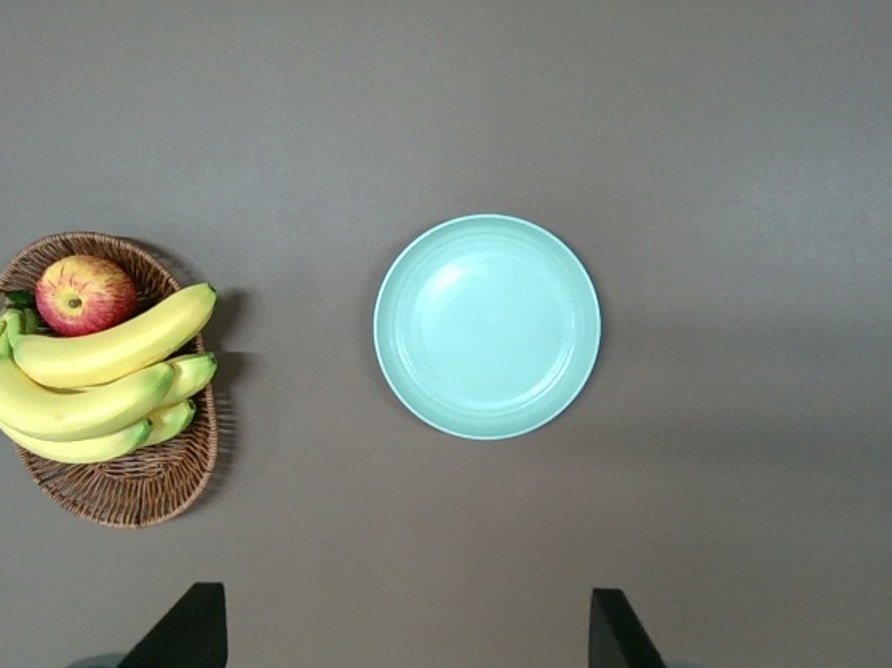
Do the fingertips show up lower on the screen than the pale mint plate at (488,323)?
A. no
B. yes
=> B
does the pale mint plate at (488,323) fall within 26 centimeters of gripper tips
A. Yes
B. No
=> B
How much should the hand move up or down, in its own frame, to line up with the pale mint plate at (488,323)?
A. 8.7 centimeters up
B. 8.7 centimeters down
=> A
